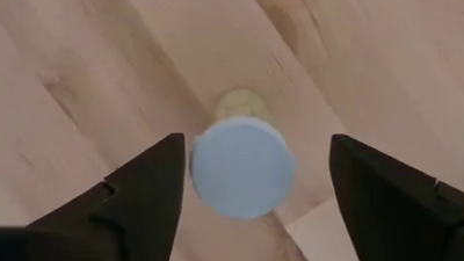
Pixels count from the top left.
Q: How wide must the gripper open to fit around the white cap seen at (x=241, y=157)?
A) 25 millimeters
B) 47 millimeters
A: A
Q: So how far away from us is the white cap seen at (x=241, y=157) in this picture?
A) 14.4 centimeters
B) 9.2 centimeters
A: B
